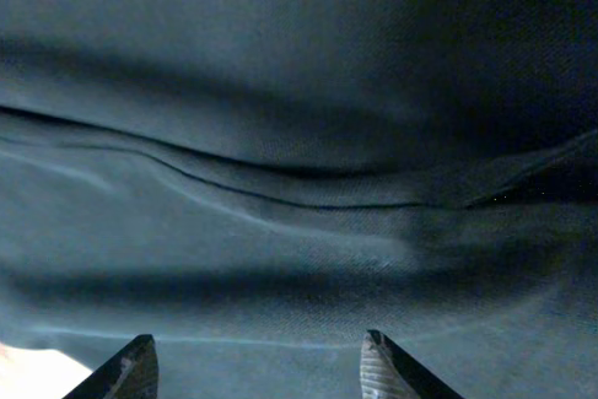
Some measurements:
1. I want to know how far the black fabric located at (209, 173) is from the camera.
Approximately 13.9 centimeters.
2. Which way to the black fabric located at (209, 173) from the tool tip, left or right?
Left.
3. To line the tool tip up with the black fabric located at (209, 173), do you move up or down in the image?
Up.
